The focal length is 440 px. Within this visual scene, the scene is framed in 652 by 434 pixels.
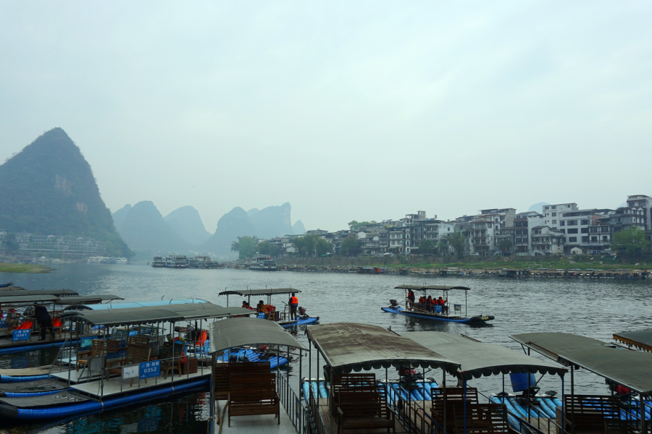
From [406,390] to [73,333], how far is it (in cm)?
1937

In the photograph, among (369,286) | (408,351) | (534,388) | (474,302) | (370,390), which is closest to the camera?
(408,351)

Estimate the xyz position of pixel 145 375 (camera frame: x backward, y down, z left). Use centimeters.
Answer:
(-1455, 523, 595)

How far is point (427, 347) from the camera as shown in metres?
9.66

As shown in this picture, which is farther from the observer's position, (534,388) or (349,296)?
(349,296)

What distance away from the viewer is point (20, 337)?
22141 mm

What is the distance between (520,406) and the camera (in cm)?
1316

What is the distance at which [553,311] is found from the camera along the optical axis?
42.7 m

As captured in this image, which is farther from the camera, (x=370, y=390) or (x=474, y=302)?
(x=474, y=302)

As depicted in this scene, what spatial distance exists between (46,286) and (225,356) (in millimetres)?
63505

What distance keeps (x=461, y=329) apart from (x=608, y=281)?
192ft

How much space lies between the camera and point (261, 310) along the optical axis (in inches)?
1146

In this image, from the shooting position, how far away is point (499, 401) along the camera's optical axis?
13.1m

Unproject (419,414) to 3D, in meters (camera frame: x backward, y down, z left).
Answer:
(-10.02, 4.51, -2.12)

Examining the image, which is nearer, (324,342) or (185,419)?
(324,342)

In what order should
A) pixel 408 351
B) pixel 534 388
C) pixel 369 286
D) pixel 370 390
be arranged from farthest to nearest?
pixel 369 286, pixel 534 388, pixel 370 390, pixel 408 351

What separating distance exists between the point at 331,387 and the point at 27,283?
8564cm

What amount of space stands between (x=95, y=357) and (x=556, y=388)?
17.8m

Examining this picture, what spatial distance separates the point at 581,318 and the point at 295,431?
1433 inches

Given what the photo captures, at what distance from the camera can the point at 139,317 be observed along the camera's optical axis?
14.1 m

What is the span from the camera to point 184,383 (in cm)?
1523

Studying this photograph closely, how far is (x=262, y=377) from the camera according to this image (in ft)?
36.4

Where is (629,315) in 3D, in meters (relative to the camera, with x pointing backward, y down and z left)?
(-39.78, 8.87, -27.41)
